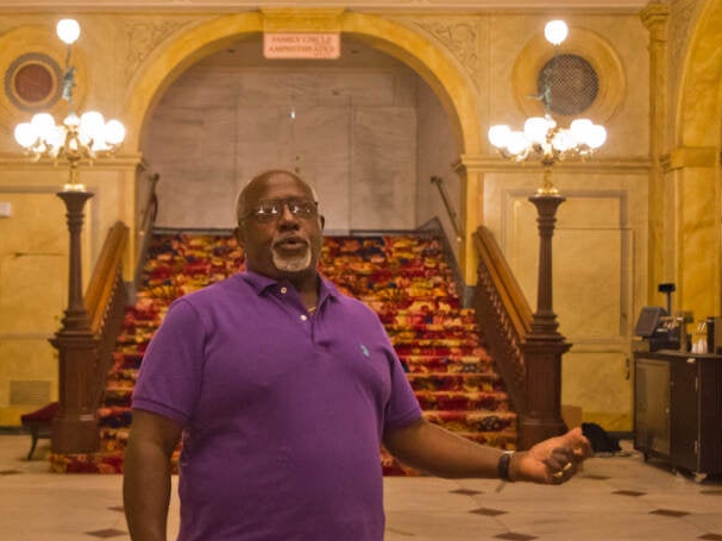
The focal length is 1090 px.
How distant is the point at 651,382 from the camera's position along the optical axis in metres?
9.22

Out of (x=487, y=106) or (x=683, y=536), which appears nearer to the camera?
(x=683, y=536)

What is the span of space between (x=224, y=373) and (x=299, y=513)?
25 cm

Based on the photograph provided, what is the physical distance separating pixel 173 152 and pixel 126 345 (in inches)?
243

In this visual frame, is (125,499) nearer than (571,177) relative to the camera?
Yes

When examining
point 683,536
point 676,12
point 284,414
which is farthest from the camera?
point 676,12

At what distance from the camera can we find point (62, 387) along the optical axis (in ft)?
27.0

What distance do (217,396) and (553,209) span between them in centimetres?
755

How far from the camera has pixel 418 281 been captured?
11917 millimetres

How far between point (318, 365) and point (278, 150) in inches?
567

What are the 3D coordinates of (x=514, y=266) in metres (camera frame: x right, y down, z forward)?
(1.53, -0.03, 11.11)

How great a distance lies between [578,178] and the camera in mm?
11126

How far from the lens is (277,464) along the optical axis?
168cm

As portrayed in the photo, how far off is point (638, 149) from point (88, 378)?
6.00m

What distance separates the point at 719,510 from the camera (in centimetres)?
691

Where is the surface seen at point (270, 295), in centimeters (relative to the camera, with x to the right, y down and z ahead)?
(-15, 4, 178)

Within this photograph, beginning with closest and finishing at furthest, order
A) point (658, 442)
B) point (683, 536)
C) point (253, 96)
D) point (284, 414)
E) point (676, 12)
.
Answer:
1. point (284, 414)
2. point (683, 536)
3. point (658, 442)
4. point (676, 12)
5. point (253, 96)

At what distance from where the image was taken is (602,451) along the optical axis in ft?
31.9

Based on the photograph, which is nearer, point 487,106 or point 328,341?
point 328,341

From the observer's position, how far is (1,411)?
10.6 meters

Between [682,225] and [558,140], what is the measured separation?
1.89 meters

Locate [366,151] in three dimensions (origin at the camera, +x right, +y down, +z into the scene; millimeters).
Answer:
(78, -1731, 16009)

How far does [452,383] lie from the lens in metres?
9.81
